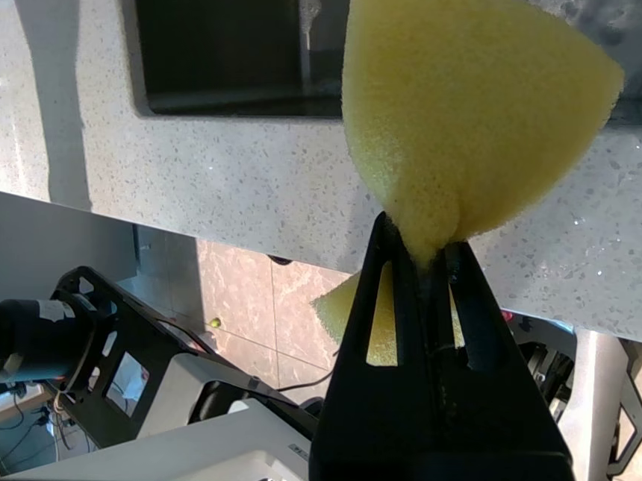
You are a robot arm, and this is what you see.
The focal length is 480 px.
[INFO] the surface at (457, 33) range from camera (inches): 3.6
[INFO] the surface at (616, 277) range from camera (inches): 8.6
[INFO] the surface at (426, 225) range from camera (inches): 3.9
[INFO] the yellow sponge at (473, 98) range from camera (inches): 3.6
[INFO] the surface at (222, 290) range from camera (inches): 74.1
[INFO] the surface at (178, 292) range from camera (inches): 81.6
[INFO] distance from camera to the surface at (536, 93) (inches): 3.6
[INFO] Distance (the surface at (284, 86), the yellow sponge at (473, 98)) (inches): 18.9
